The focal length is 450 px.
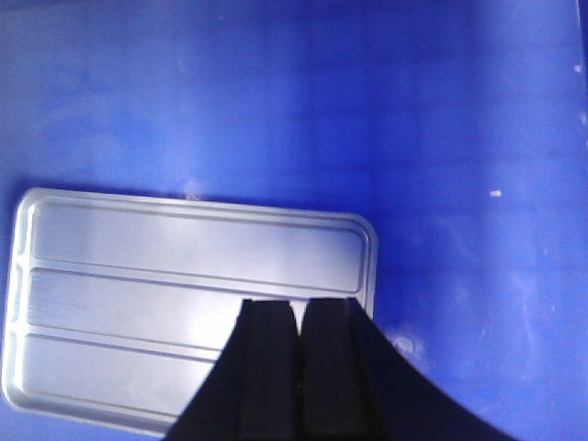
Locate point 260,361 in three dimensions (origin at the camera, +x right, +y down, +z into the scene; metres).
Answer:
(-0.006, 0.029, 0.084)

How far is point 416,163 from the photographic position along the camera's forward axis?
0.897 feet

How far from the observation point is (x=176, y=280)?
11.44 inches

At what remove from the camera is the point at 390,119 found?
0.914 ft

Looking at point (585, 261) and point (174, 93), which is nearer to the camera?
point (585, 261)

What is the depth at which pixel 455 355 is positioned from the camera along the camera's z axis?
0.26 metres

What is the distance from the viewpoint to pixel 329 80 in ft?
0.94

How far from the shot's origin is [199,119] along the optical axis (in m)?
0.30

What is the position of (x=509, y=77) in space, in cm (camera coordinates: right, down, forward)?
(12.6, -7.5, 26.6)

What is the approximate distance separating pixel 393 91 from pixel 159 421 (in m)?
0.25

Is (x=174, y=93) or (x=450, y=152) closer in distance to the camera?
(x=450, y=152)

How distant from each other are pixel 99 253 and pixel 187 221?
0.06m

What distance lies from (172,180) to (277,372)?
23.5cm

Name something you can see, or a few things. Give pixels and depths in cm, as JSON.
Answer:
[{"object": "silver tray", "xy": [185, 304], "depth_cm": 28.9}]

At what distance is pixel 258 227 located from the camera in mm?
286

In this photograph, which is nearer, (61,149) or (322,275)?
(322,275)

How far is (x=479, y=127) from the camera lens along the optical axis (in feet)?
0.88

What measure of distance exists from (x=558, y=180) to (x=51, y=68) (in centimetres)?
32.9
